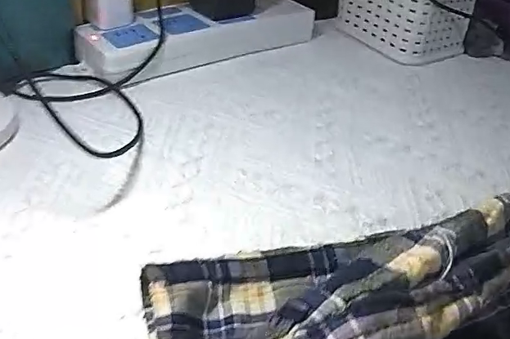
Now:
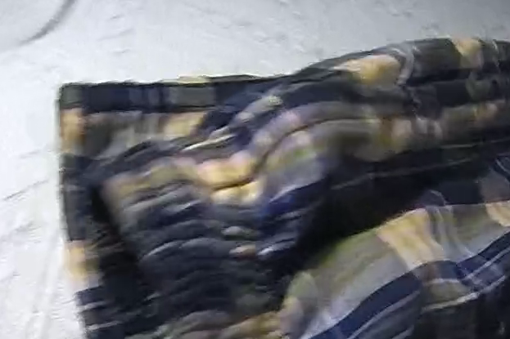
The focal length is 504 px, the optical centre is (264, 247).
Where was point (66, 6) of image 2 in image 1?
[132, 175]
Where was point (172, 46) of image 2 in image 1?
[227, 213]
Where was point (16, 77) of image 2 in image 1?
[98, 243]
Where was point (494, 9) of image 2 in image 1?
out of view
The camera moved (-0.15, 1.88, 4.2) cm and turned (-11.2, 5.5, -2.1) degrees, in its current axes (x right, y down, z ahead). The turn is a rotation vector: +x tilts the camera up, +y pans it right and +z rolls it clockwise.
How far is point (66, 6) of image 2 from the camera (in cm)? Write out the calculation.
Same point in image 1: (132, 175)
Lens distortion: too large to triangulate
Depth ≈ 20.0 cm
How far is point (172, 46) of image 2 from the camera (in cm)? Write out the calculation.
Same point in image 1: (227, 213)
Lens distortion: too large to triangulate
Depth ≈ 19.7 cm
